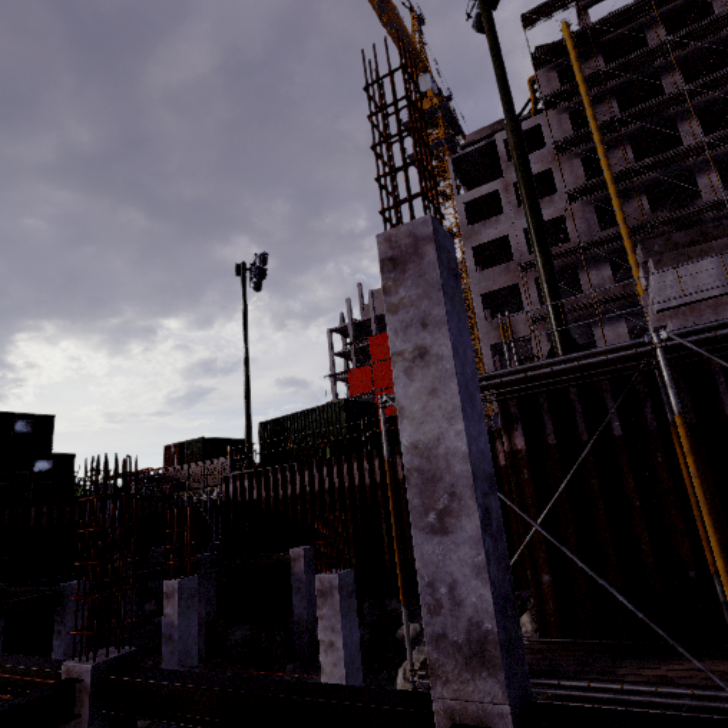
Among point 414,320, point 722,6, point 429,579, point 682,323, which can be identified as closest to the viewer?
point 429,579

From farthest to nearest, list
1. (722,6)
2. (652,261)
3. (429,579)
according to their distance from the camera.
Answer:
1. (722,6)
2. (652,261)
3. (429,579)

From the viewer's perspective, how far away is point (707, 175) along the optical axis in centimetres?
2726

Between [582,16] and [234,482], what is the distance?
40852 mm

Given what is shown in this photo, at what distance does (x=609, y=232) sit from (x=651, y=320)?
23.5 metres

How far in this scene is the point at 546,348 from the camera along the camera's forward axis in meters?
30.7

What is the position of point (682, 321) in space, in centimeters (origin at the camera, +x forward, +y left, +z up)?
(952, -696, 92)

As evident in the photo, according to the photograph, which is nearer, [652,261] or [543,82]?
[652,261]

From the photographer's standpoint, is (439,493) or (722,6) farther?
(722,6)

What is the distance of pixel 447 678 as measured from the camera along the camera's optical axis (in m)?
3.46

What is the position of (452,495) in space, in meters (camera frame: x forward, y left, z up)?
(3.69, -0.73, -1.06)

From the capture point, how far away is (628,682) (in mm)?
5281

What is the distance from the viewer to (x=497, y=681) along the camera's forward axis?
326 centimetres

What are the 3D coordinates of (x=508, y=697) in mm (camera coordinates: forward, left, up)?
(3212, -1032, -2360)

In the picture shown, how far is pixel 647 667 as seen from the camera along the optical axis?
5.53m

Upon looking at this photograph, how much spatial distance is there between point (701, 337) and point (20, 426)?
32877mm

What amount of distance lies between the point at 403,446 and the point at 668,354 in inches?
201

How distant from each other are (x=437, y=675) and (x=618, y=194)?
31670mm

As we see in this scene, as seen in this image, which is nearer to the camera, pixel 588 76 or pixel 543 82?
pixel 588 76

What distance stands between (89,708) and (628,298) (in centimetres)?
3167

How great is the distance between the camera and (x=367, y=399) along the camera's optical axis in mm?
66460

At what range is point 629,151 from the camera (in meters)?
30.0

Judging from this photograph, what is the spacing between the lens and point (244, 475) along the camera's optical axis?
21.9 m
